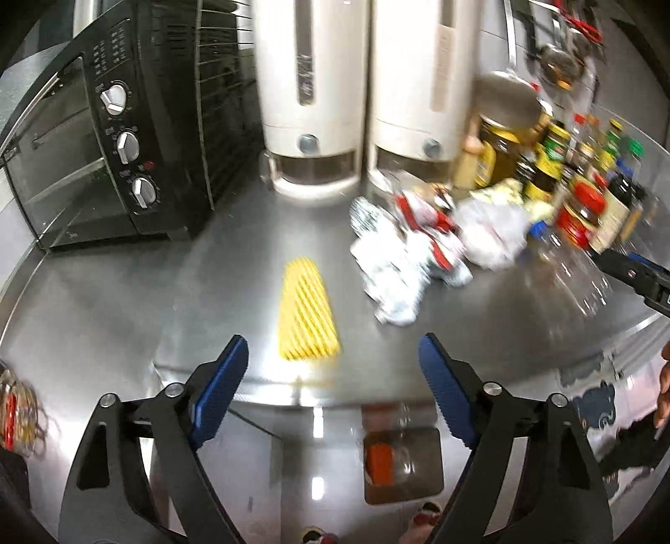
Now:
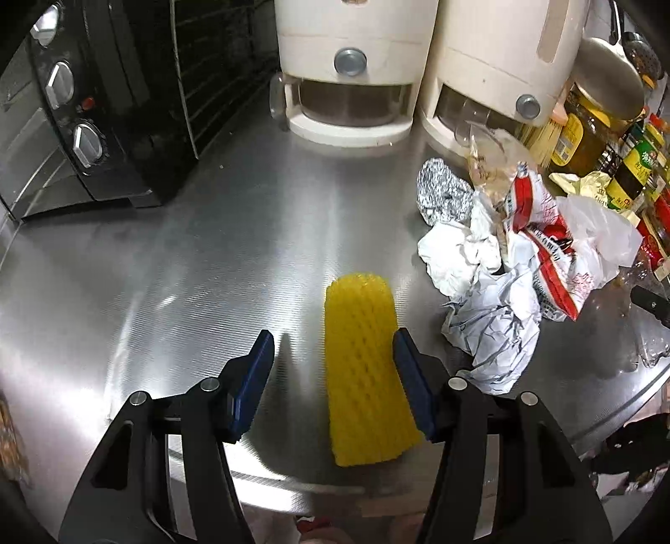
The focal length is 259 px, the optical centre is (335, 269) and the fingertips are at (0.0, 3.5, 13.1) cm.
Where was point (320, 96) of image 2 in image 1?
[293, 165]
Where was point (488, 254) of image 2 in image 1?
[394, 247]
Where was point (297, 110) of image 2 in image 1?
[279, 176]
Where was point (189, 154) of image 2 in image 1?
[208, 205]
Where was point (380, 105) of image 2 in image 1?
[335, 167]
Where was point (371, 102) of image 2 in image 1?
[328, 165]
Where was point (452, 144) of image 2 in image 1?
[385, 186]
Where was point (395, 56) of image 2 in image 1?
[336, 135]
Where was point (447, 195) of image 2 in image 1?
[369, 218]
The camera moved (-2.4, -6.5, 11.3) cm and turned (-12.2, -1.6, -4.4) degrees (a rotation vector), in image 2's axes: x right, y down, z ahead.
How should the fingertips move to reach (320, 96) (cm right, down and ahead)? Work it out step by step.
Same point in image 1: (293, 165)
Lens distortion: too large to triangulate
Depth ≈ 21.0 cm
Right of the camera ≈ -1.5 cm
Down from the camera ≈ -16.9 cm
From the fingertips = (right, down, depth) - fingertips = (-1.5, -16.9, 21.0) - (0.0, 3.5, 13.1) = (-1.5, -20.4, 7.9) cm
Would the fingertips close on that exact spot? no
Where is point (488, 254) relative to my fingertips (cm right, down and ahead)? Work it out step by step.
Same point in image 1: (394, 247)
Lens distortion: too large to triangulate
Depth ≈ 14.5 cm
Right of the camera ≈ 9.8 cm
Down from the camera ≈ -1.0 cm
From the fingertips = (right, down, depth) - fingertips = (9.8, -1.0, 14.5) - (0.0, 3.5, 13.1) = (9.8, -4.5, 1.4) cm
Would the fingertips close on that exact spot? no
